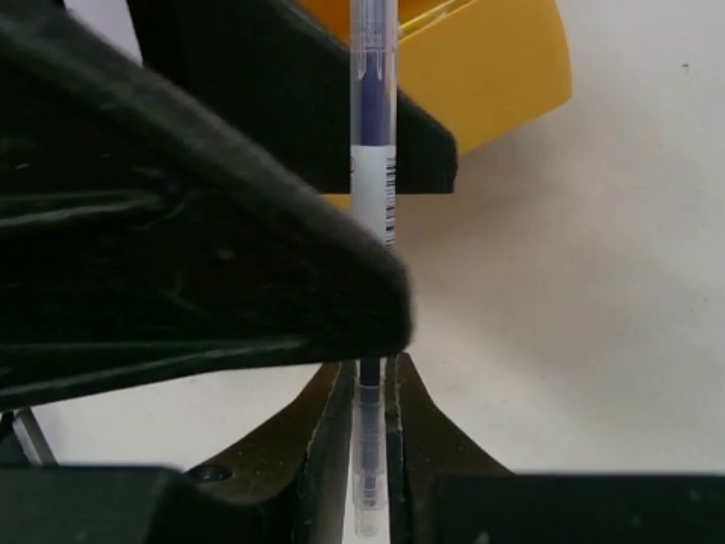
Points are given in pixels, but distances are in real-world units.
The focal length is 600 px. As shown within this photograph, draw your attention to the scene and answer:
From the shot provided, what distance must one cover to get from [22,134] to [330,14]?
1.221 ft

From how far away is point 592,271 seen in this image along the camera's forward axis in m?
0.361

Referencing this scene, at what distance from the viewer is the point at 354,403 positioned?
0.448 feet

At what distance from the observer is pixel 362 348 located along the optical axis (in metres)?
0.084

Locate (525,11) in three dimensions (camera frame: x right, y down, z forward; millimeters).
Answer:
(74, -118, 271)

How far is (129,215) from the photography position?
0.078 meters

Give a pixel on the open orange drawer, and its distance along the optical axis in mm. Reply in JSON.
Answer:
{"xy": [496, 41], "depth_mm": 280}

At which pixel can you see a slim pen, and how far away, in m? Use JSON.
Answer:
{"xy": [373, 155], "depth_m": 0.133}

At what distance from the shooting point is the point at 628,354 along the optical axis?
0.324 metres

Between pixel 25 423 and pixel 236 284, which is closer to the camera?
pixel 236 284

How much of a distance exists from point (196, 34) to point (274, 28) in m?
0.019

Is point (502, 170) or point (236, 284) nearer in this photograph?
point (236, 284)

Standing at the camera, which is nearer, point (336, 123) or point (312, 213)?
point (312, 213)

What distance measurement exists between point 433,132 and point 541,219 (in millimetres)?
273

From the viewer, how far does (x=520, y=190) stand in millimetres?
419

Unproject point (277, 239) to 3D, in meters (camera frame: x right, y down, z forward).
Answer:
(-0.011, -0.004, 0.078)

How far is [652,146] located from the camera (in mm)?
384

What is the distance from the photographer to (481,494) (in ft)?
0.110
